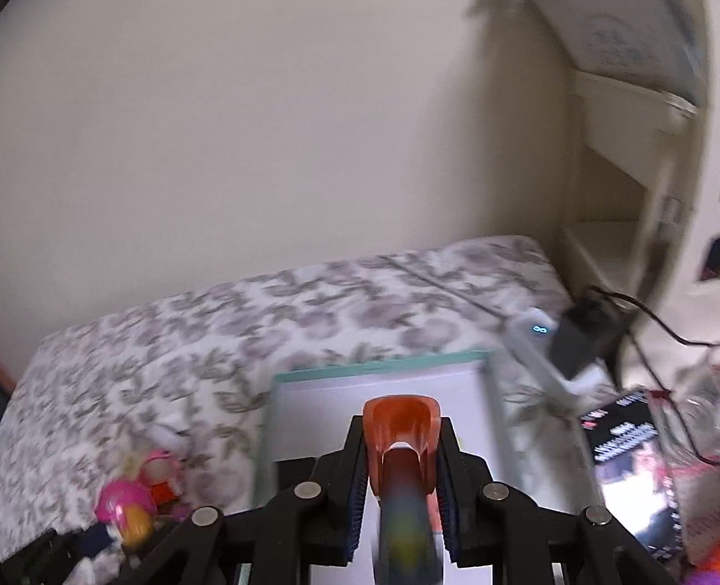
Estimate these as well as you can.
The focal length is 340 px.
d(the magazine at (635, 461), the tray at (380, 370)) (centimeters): 26
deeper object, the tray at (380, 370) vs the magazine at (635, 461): tray
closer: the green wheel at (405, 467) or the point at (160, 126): green wheel at (405, 467)
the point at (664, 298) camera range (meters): 0.23
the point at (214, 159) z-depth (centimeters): 47
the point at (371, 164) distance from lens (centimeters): 48
